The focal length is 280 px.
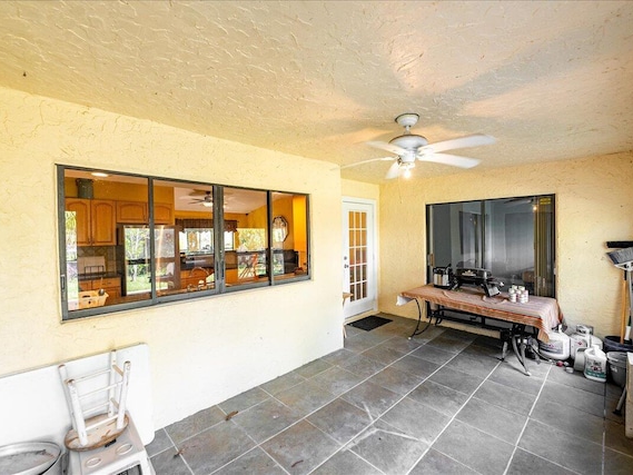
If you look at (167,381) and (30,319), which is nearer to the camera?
(30,319)

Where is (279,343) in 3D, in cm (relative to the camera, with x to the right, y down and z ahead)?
(-39, 112, 300)

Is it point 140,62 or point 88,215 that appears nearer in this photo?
point 140,62

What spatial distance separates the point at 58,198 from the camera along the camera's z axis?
1.81 meters

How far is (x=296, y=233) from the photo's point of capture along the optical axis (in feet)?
11.2

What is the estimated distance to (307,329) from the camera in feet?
10.7

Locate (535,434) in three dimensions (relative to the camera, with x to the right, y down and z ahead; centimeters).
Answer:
(161, 145, 208)

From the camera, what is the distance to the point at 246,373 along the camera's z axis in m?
2.72

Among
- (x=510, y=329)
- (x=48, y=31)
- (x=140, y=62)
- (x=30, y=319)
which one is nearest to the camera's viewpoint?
(x=48, y=31)

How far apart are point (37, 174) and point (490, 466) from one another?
11.1ft

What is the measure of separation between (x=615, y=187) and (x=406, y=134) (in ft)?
9.14

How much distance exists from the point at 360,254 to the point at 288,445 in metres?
3.33

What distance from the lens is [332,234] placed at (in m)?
3.55

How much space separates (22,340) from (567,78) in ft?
11.4

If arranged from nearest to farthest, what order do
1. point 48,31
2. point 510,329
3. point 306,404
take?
1. point 48,31
2. point 306,404
3. point 510,329

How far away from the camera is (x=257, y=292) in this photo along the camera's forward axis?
2.81 meters

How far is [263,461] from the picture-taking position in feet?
6.19

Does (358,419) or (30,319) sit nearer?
(30,319)

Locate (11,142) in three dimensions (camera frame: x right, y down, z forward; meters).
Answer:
(-1.78, -0.55, 1.65)

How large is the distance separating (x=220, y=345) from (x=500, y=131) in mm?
3047

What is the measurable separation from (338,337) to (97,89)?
3.30 metres

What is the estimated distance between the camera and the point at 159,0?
1.02 m

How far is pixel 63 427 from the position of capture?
5.73 ft
